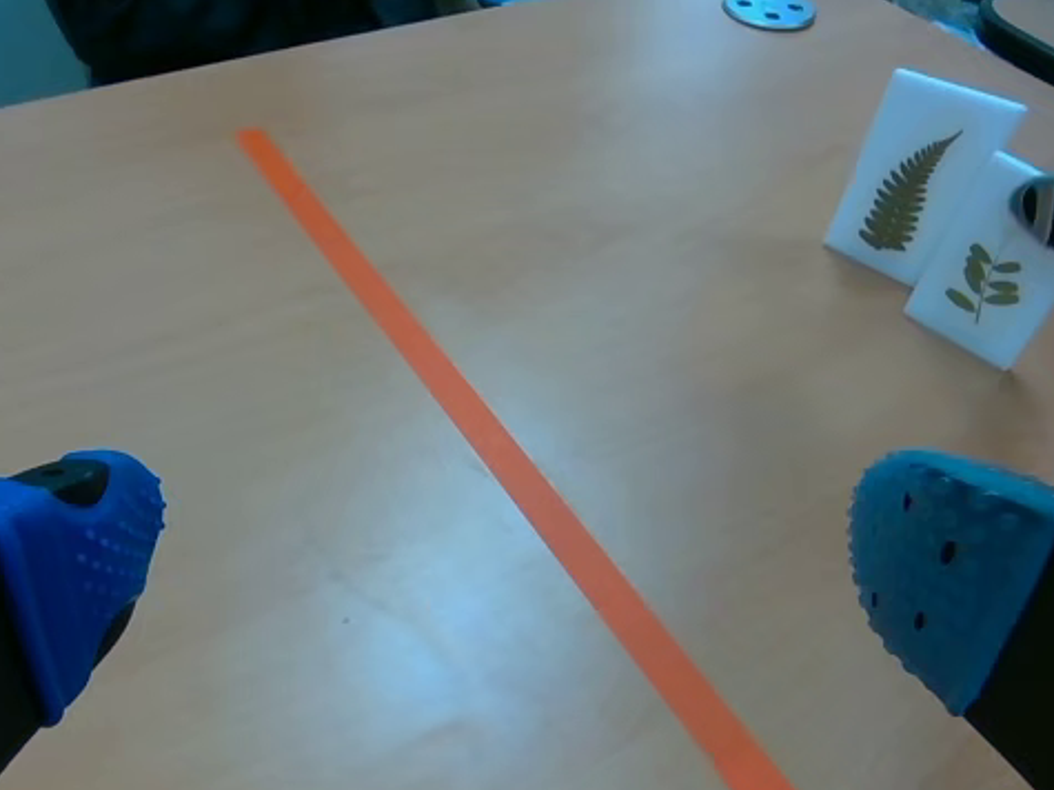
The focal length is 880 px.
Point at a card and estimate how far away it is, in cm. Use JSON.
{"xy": [935, 134], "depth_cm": 44.8}
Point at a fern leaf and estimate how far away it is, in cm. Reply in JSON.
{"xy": [890, 223], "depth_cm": 48.5}
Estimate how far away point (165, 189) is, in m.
0.513
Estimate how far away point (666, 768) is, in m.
0.311
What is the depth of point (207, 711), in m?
0.317
